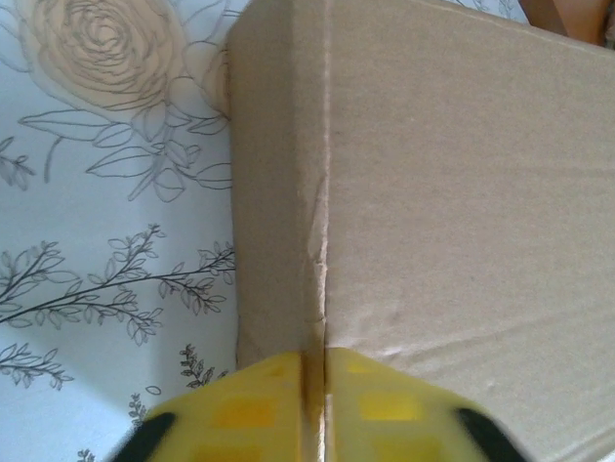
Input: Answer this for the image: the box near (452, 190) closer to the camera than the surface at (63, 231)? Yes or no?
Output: No.
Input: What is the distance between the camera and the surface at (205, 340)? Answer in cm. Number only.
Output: 13
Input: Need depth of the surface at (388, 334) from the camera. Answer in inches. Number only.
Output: 5
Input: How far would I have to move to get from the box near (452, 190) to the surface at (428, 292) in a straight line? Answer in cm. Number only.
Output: 4
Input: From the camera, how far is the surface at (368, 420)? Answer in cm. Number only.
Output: 6
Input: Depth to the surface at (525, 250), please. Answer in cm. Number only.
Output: 19
